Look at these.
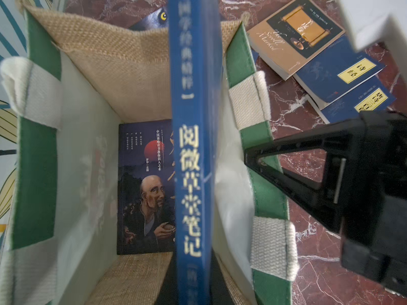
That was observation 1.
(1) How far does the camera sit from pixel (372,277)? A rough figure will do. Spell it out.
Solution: Nine centimetres
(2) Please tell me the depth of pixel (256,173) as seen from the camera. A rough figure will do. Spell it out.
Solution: Sixteen centimetres
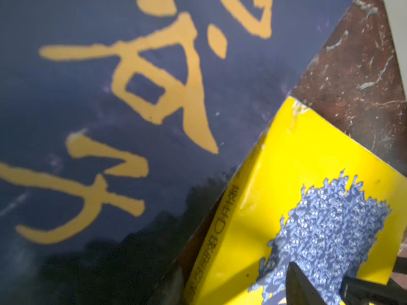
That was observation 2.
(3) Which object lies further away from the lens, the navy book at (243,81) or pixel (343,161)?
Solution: Pixel (343,161)
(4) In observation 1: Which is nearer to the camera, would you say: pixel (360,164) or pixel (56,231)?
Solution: Pixel (360,164)
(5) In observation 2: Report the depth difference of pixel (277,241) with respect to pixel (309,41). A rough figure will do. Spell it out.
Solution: Two centimetres
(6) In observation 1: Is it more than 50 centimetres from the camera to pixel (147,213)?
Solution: No
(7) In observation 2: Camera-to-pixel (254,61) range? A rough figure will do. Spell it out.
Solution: Seven centimetres
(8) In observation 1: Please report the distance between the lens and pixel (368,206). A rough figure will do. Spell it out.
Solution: Ten centimetres
